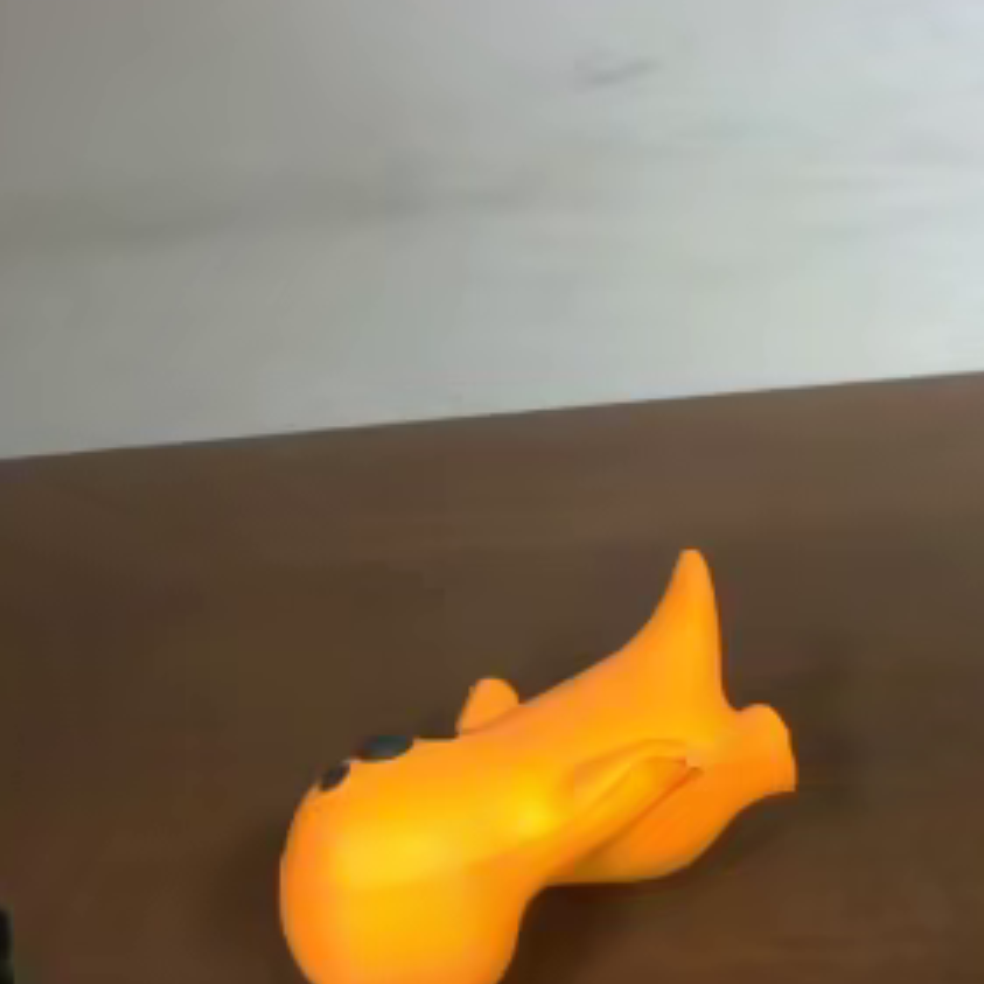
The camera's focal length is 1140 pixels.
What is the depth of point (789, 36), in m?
0.532
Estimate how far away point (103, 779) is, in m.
0.399
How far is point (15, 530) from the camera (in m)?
0.590
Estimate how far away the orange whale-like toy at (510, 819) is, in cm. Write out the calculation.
Real size: about 12.9 cm
Endpoints: (290, 950), (724, 692)
Size in the image = sqrt((724 - 290)^2 + (950 - 692)^2) = 505 px
Distance from the camera = focal length * real size / size in the image = 1140 * 12.9 / 505 = 29.1 cm
